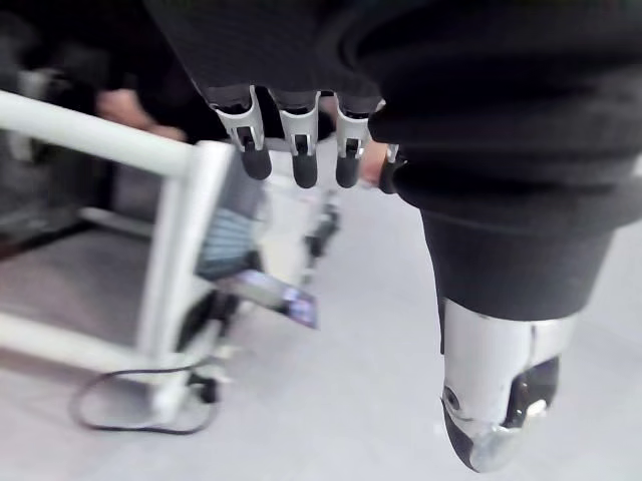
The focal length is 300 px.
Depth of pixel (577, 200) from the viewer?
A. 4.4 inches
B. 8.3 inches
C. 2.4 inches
C. 2.4 inches
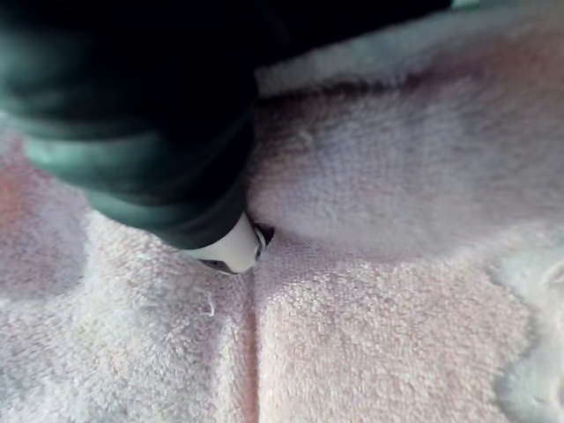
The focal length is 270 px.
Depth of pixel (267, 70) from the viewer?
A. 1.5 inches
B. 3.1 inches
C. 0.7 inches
B. 3.1 inches
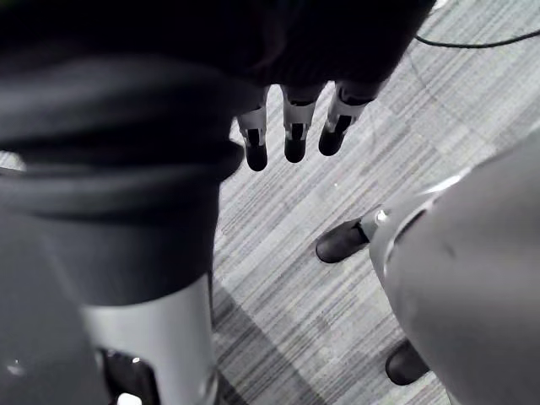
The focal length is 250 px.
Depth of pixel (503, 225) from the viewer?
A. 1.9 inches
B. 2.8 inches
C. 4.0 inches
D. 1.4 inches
B. 2.8 inches
